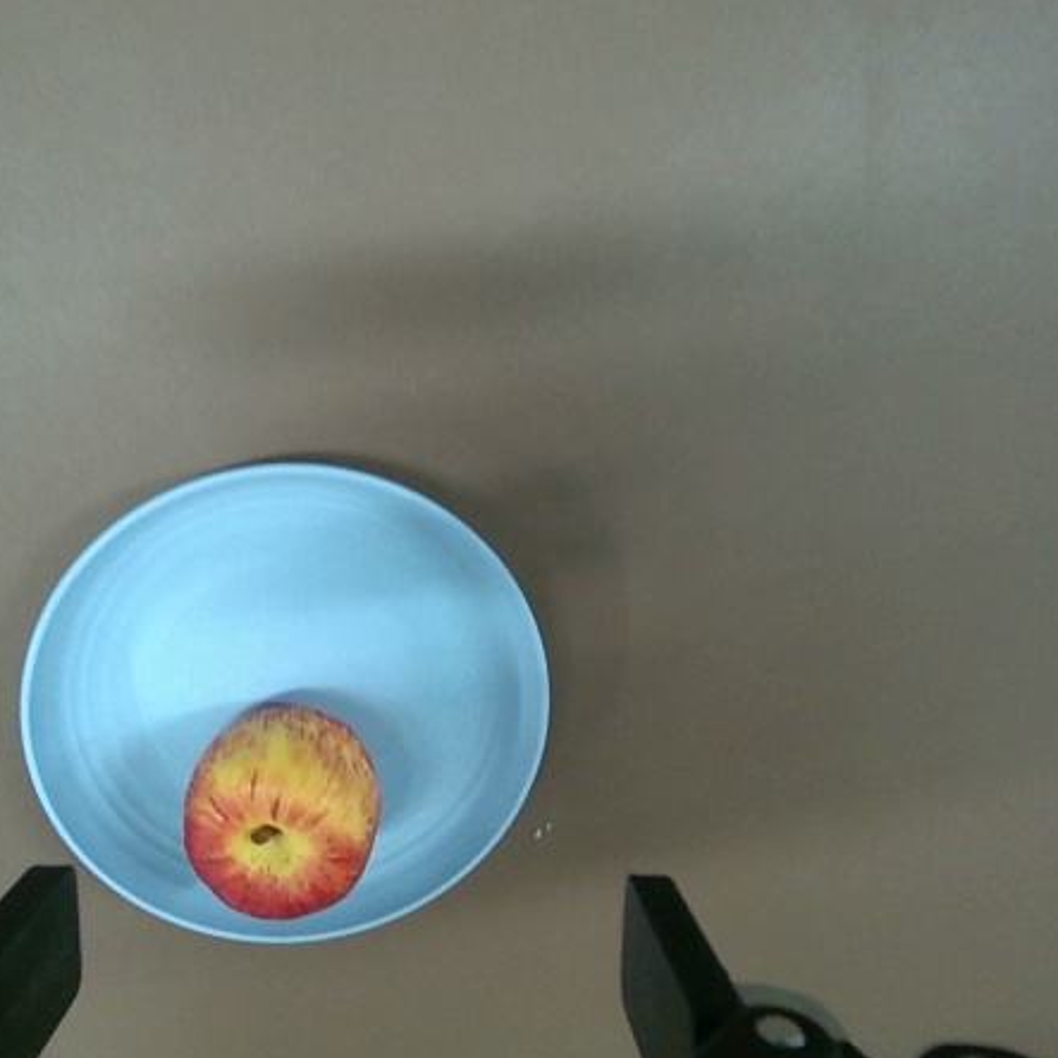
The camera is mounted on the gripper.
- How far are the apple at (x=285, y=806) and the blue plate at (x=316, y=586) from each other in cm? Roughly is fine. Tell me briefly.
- Straight line: 9 cm.
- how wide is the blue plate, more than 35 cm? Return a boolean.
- false
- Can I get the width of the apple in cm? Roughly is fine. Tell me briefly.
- About 7 cm across.
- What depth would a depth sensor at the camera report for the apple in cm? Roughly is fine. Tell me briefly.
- The apple sits about 32 cm away.
